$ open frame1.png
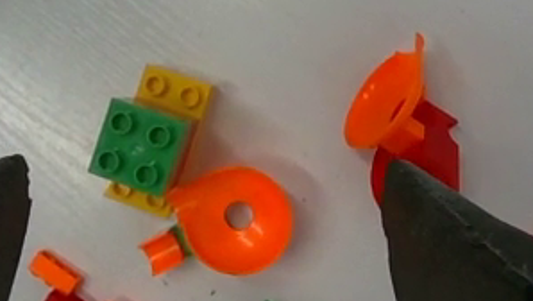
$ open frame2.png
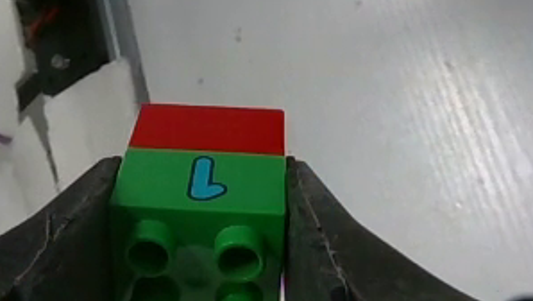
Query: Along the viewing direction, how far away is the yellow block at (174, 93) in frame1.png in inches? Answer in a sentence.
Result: It's 12.4 inches away.
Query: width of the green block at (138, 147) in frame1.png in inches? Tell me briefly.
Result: About 1.4 inches.
